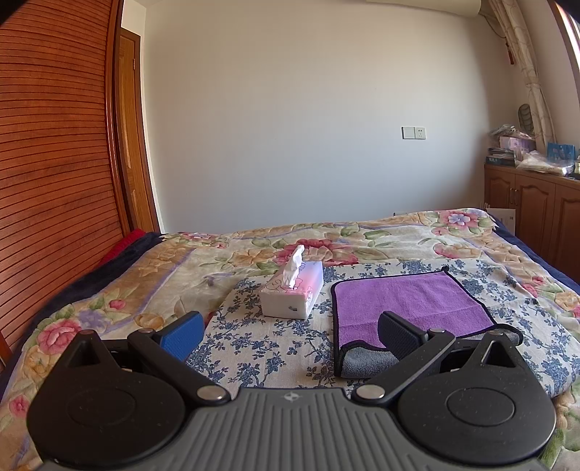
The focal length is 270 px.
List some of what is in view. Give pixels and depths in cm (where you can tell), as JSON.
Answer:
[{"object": "floral bedspread", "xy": [363, 232], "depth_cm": 99.6}, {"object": "slatted wooden wardrobe", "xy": [54, 181]}, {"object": "purple towel", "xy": [406, 300], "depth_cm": 49.3}]

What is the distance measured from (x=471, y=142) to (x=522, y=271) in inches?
57.85

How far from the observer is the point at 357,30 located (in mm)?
1373

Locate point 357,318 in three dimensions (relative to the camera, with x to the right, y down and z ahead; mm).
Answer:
(116, 120, 466)

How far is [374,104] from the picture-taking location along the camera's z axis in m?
1.558

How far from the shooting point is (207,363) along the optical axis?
1.265ft

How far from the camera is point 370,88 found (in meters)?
1.521

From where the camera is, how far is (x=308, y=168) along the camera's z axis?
5.766 feet

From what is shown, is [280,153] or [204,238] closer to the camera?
[204,238]

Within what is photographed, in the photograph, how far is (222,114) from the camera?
166.9 cm

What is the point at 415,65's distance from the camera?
1.413 m

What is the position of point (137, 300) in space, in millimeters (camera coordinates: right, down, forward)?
(-403, 129, 610)

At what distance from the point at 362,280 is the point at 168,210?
180.5 cm

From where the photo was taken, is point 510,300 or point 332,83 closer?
point 510,300

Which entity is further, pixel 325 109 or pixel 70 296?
pixel 325 109

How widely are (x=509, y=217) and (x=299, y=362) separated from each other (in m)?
1.718

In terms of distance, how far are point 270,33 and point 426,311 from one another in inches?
76.82

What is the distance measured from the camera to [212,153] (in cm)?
177.4
